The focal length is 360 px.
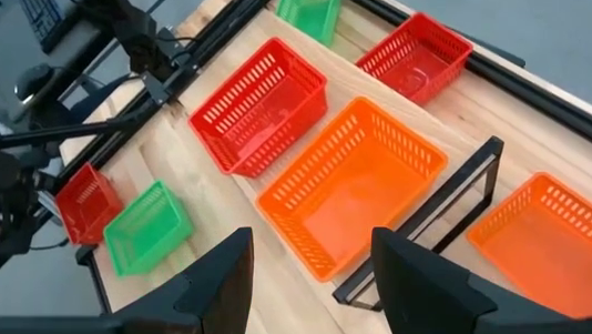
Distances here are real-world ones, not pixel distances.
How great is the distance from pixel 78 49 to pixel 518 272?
1.112 meters

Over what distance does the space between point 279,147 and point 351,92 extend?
11.0cm

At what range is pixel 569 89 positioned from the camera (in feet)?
4.190

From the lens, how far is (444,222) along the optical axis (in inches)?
18.89

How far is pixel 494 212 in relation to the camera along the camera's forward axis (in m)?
0.409

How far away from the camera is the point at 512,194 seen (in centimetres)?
40.6

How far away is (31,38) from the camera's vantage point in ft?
3.565

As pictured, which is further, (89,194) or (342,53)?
(89,194)

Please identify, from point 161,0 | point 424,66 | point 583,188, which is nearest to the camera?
point 583,188

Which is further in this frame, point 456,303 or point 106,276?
point 106,276

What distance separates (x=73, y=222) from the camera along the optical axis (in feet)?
2.388

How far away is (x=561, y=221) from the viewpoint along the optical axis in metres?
0.421

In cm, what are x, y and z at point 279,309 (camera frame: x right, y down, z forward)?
(-2.4, 20.7, 51.8)

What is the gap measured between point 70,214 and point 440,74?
75.8cm

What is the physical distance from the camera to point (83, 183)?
2.527 ft

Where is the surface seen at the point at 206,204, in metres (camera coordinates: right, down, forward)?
(-0.163, 0.069, 0.648)

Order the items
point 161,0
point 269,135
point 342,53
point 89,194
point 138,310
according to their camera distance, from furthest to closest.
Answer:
1. point 161,0
2. point 89,194
3. point 342,53
4. point 269,135
5. point 138,310

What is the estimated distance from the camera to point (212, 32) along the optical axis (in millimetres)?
819

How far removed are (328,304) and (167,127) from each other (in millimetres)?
512

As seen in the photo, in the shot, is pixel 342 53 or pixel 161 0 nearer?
pixel 342 53

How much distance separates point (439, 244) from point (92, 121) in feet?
2.799

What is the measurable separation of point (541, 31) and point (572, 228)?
130.1 centimetres

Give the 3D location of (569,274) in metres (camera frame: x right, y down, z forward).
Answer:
(0.301, 0.119, 0.401)
